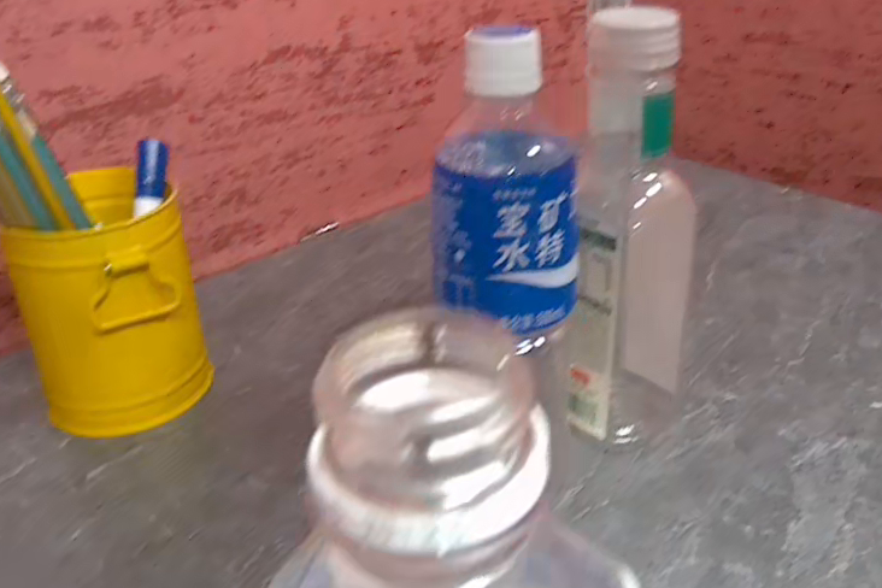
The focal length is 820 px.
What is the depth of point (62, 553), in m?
0.377
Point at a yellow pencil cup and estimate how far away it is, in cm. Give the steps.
Position in the image: (106, 297)
Edges: (78, 174), (132, 432)
Size in pixels = √((132 - 78)² + (432 - 174)²) = 264 px
Physical size ≈ 14.7 cm
Depth = focal length · physical size / size in pixels = 820 · 14.7 / 264 = 45.7 cm
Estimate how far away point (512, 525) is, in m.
0.103
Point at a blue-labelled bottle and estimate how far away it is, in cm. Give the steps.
Position in the image: (507, 162)
Edges: (433, 192), (574, 192)
Size in pixels = 574 - 433 = 141 px
Physical size ≈ 5.7 cm
Depth = focal length · physical size / size in pixels = 820 · 5.7 / 141 = 33.1 cm
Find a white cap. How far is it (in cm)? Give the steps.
Position in the image: (636, 35)
Edges: (588, 39), (680, 39)
Size in pixels = 680 - 588 = 92 px
Physical size ≈ 4.0 cm
Depth = focal length · physical size / size in pixels = 820 · 4.0 / 92 = 35.7 cm
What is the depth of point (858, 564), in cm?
36.4
